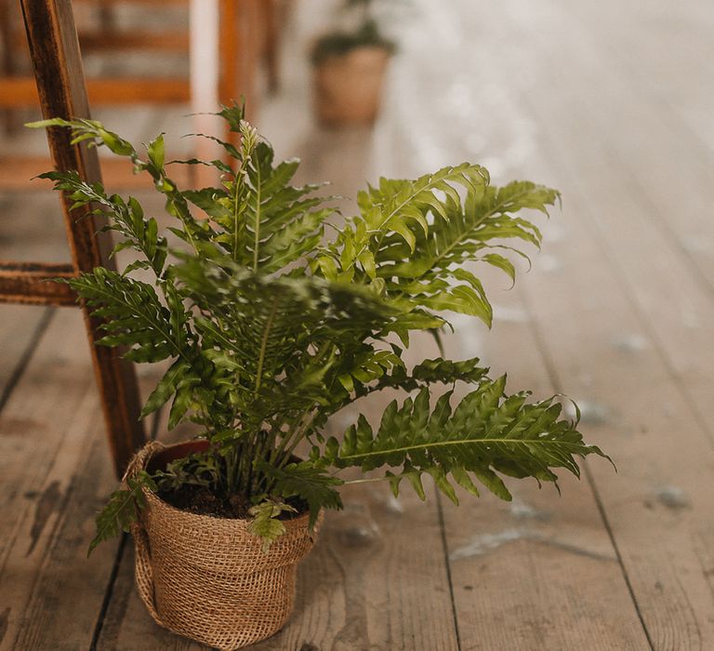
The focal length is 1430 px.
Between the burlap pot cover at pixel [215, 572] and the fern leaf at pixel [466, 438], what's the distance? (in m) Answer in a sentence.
The straight-line distance between the burlap pot cover at pixel [215, 572] and the fern leaf at pixel [466, 438] is 0.213 m.
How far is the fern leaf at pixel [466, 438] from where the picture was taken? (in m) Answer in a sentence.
The range from the camera to the fern leaf at pixel [466, 438] is 1.067 m.
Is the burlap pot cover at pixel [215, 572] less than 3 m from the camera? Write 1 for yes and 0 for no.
1
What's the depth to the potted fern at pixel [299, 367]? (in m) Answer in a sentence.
The potted fern at pixel [299, 367] is at a depth of 1.069 m.
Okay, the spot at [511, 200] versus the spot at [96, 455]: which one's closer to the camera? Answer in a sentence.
Between the spot at [511, 200] and the spot at [96, 455], the one closer to the camera is the spot at [511, 200].
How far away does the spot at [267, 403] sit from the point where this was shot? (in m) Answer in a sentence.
Relative to the camera, the spot at [267, 403] sits at a depth of 1.024 m.
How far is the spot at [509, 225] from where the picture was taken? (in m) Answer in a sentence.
The estimated depth of the spot at [509, 225] from the camera is 1.094 m.
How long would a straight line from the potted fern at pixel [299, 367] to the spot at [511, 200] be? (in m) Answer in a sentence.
The potted fern at pixel [299, 367] and the spot at [511, 200] are 0.207 m apart.
